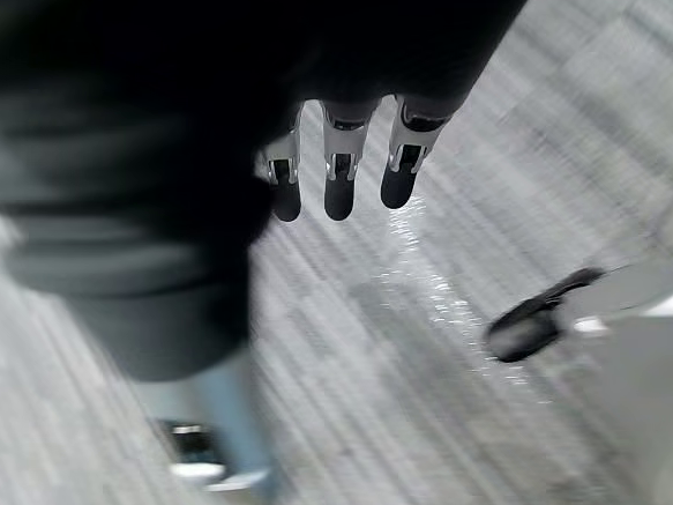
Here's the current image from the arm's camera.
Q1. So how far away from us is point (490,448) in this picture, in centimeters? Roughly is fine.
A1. about 56 cm

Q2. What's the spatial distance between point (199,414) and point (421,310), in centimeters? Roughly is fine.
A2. about 49 cm

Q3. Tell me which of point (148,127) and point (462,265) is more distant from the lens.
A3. point (462,265)

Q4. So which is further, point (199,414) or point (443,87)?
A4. point (199,414)

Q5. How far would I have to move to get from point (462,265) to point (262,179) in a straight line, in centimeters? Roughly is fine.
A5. about 60 cm

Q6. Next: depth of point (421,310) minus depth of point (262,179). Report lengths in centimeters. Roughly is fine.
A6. about 54 cm

